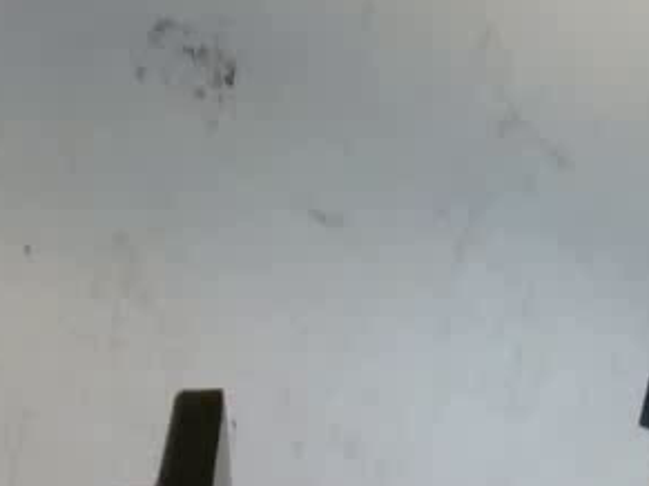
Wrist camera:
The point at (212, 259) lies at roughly 424 mm from the camera.
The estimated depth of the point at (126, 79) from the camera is 429 mm.
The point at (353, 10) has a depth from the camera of 450 mm.
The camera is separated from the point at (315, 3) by 447 mm.
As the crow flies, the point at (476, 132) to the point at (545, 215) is 36 mm.
